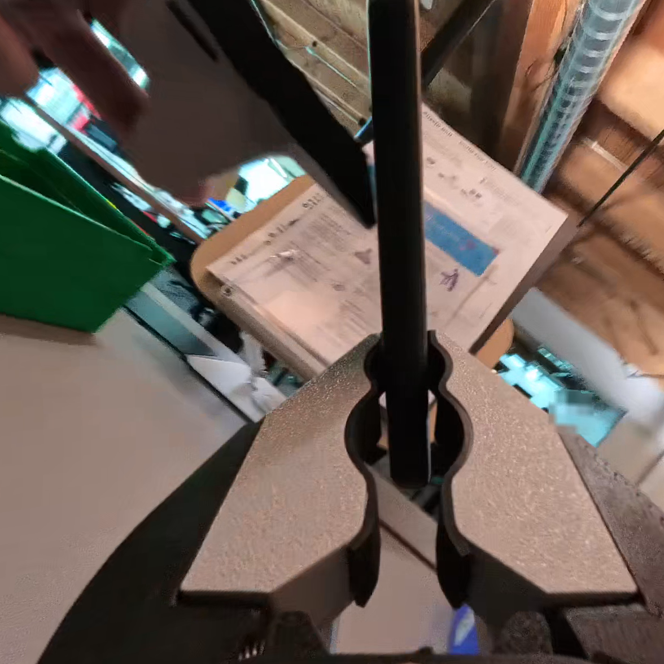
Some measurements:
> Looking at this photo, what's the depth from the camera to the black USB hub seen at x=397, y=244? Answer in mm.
108 mm
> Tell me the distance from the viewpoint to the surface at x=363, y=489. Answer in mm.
76 mm
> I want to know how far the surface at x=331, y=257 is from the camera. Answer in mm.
559 mm
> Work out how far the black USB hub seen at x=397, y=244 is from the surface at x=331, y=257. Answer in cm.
45.5 cm
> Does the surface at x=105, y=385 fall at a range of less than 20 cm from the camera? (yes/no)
No
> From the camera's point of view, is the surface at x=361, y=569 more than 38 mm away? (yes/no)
Yes
